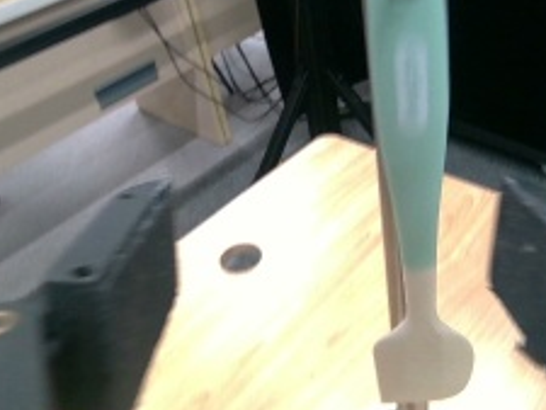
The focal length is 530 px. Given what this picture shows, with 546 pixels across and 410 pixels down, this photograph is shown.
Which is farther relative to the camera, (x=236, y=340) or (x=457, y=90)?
(x=457, y=90)

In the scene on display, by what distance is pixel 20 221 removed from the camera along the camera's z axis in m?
1.822

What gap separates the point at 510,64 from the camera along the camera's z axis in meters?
1.452

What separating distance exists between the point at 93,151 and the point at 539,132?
161.8cm

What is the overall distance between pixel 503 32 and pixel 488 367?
1.225m

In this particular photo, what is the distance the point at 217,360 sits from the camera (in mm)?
504

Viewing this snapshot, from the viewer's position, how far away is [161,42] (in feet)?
5.374

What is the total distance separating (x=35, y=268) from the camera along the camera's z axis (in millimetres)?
1622

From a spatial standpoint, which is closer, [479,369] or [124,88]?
[479,369]

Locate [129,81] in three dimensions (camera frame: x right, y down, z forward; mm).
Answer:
(-442, -383, 1619)

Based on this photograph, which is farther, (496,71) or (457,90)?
(457,90)

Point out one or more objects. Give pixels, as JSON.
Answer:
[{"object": "spatula", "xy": [411, 171]}]

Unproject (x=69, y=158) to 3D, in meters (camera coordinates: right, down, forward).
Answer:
(-0.812, -0.185, 2.106)

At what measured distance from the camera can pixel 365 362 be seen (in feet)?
1.551

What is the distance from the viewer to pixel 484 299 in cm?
49.9

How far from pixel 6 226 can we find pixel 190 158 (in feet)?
2.206

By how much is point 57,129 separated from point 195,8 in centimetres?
56.2

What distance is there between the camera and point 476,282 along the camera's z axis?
51.5cm
